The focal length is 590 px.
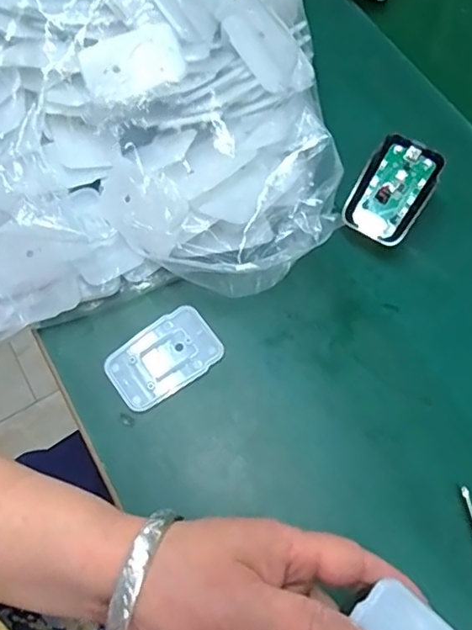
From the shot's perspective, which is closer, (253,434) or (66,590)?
(66,590)

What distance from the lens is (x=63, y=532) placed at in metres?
0.252

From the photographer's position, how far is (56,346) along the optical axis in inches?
14.89

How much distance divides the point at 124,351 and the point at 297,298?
0.119 m

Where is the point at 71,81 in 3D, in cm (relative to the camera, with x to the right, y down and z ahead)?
(-11.2, -15.9, 39.1)

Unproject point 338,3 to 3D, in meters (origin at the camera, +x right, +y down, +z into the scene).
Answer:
(0.087, -0.264, 0.496)

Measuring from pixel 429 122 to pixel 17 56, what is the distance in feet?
1.024

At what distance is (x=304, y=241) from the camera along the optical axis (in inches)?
13.98

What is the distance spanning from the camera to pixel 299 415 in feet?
1.201

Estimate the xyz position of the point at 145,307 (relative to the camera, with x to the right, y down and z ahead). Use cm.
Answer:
(-6.0, -0.5, 38.7)

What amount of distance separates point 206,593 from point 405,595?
0.263 ft

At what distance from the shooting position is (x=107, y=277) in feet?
1.232

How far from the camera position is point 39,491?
0.271 m

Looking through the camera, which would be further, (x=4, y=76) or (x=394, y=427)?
(x=4, y=76)

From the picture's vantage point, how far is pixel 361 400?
370 mm

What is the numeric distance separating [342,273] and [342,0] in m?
0.259

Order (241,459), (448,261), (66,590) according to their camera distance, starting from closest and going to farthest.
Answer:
(66,590) → (241,459) → (448,261)

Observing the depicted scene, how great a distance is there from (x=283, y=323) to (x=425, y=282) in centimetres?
9.8

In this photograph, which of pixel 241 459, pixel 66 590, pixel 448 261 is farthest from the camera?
pixel 448 261

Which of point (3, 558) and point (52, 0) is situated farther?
point (52, 0)

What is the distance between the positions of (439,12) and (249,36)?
30.24 inches

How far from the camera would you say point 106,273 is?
374 millimetres

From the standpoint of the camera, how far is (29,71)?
1.318ft
